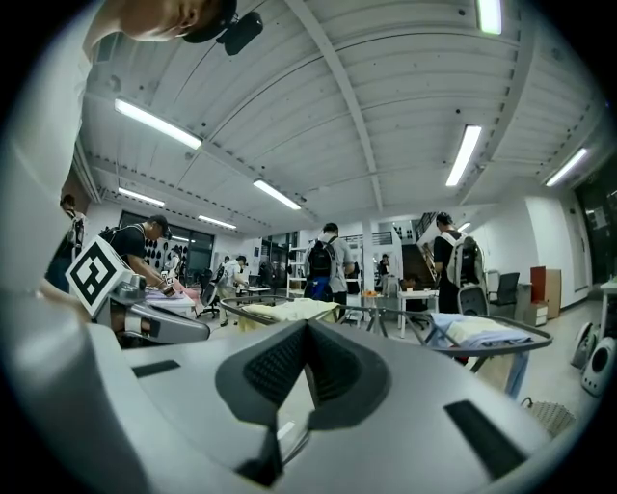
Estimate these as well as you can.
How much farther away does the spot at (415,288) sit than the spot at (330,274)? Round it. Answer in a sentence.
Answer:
The spot at (415,288) sits 1.2m further back.
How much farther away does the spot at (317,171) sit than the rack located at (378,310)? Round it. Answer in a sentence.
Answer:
The spot at (317,171) sits 1.8m further back.
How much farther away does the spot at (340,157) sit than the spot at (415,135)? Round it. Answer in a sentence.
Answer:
The spot at (340,157) sits 0.6m further back.
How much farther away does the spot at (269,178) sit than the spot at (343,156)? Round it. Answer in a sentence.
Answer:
The spot at (269,178) sits 0.6m further back.
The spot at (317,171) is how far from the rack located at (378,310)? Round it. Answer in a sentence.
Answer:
They're about 2.5m apart.
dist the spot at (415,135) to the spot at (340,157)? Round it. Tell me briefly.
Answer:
Around 1.2m.
